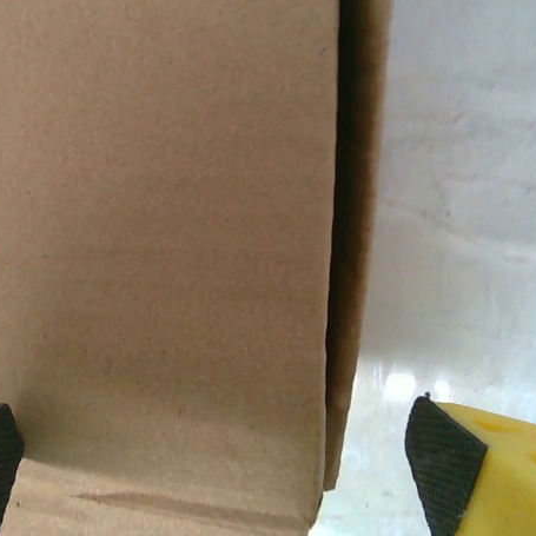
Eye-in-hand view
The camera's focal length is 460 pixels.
gripper to the box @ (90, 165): go left or go right? Reply in plain English. -> Should be left.
how much further does the gripper need to advance to be level with the box
Reply in plain English. -> 20 mm in the pointing direction.
